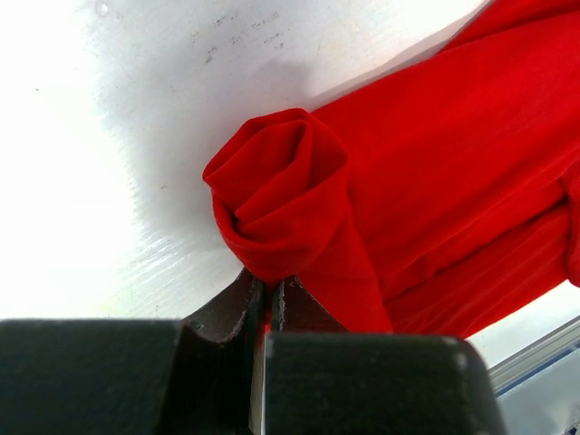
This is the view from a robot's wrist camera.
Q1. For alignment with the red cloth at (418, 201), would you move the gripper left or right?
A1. right

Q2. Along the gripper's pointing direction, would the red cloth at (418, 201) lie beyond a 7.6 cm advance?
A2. no

